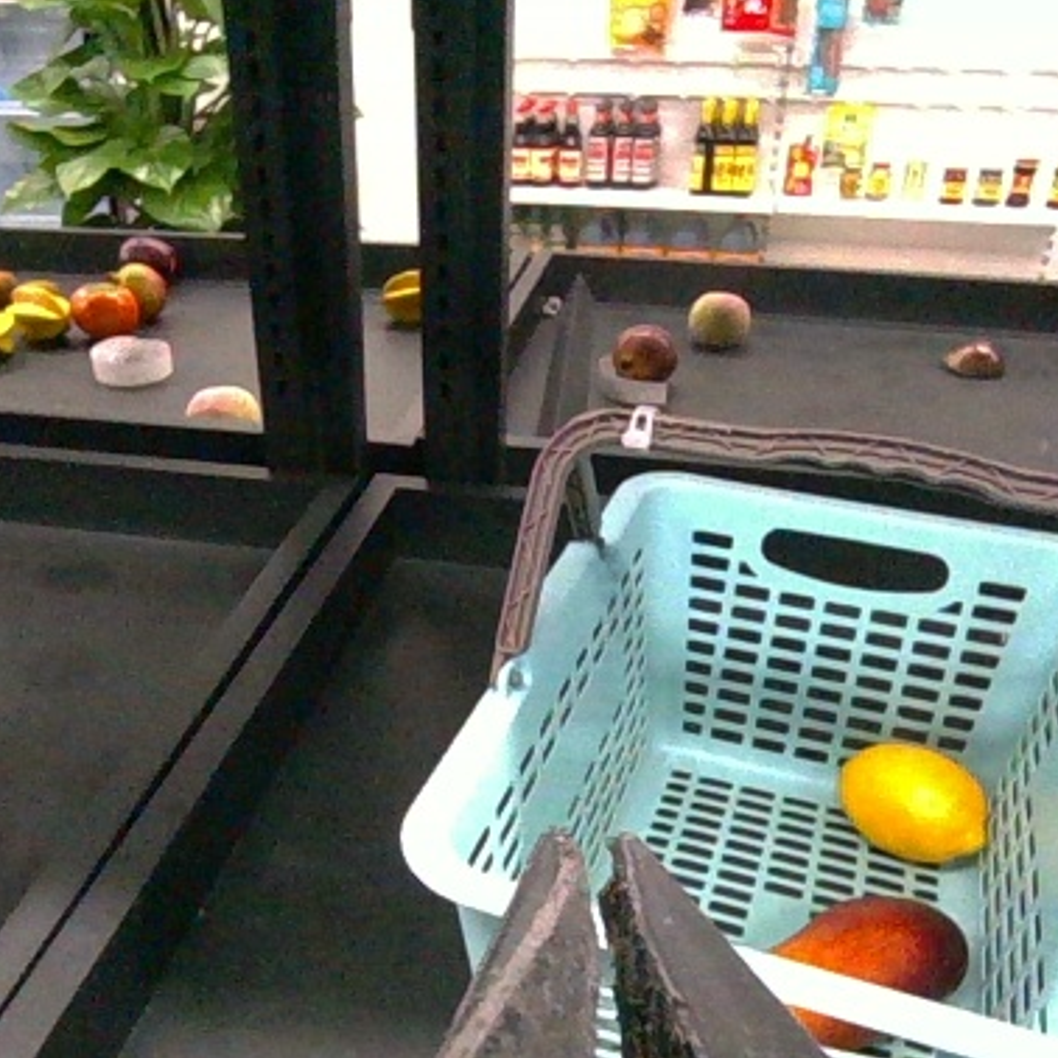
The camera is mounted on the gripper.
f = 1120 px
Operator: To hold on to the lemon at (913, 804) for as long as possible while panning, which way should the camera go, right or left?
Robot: Right
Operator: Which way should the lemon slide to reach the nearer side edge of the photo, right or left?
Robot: Right
